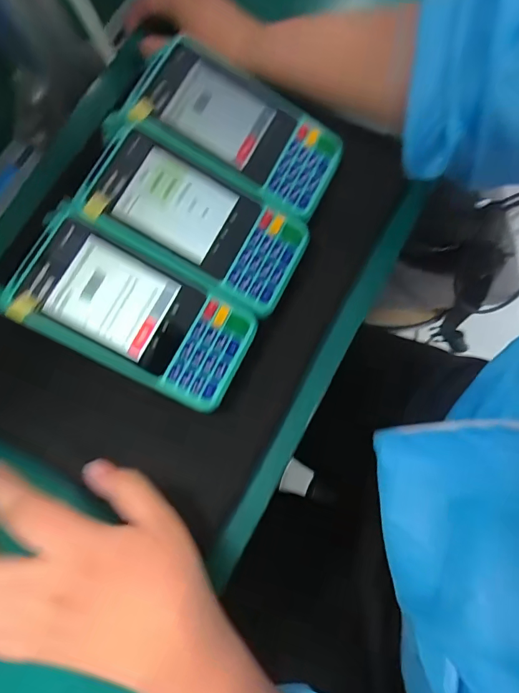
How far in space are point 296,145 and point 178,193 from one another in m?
0.10

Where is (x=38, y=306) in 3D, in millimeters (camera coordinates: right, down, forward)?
(-135, -24, 262)

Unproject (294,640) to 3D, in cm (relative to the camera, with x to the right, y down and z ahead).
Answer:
(3.2, 27.5, 40.3)

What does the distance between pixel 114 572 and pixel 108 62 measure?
15.50 inches

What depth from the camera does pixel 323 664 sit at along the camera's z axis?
1.279 feet

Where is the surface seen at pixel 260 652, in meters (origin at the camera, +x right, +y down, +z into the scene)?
(0.001, 0.278, 0.392)

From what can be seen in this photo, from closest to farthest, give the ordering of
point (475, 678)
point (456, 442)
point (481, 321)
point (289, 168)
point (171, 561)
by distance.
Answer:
point (475, 678) → point (456, 442) → point (171, 561) → point (289, 168) → point (481, 321)

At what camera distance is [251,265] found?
11.62 inches

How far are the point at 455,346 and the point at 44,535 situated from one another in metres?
0.61

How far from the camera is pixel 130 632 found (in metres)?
0.21

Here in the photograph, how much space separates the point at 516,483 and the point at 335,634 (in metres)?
0.32

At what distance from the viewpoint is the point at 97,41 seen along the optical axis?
351 mm

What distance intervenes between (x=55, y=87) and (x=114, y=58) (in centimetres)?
6.3

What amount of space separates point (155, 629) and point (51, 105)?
15.01 inches

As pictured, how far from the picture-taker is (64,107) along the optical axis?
1.174 feet

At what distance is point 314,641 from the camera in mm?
404

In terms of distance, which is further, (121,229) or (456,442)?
(121,229)

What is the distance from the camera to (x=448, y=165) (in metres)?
0.27

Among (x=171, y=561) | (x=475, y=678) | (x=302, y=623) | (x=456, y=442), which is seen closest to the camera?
(x=475, y=678)

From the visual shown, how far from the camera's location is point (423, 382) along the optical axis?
18.18 inches

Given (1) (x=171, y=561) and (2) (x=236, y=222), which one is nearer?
(1) (x=171, y=561)

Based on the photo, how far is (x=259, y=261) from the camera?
29.9 centimetres

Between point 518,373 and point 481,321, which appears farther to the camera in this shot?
point 481,321
